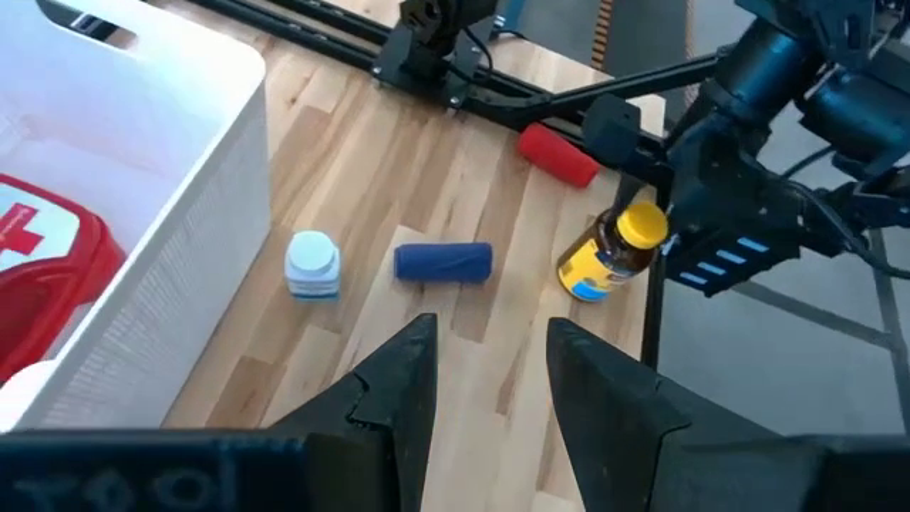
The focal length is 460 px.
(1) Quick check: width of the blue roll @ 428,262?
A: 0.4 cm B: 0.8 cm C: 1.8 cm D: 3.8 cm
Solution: D
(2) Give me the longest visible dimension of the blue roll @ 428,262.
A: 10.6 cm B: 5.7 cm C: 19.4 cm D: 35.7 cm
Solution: A
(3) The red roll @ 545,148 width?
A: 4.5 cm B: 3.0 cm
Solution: A
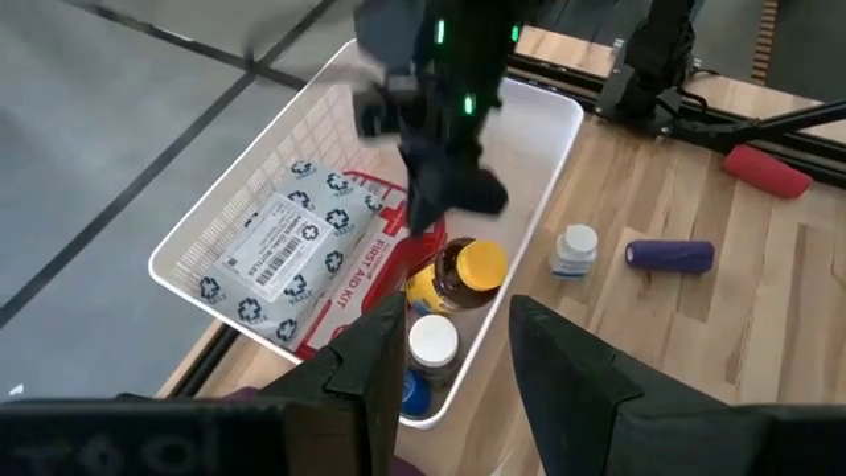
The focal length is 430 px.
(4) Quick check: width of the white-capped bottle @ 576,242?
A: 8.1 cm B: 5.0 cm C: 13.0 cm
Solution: B
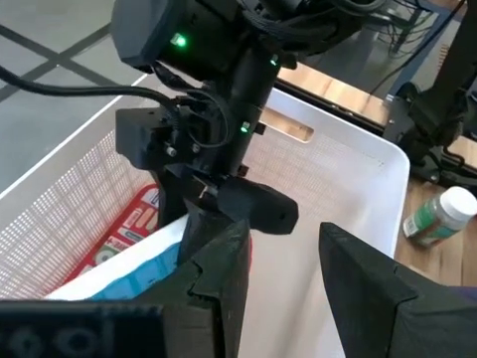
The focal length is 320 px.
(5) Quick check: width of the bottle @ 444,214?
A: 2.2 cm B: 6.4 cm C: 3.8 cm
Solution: B
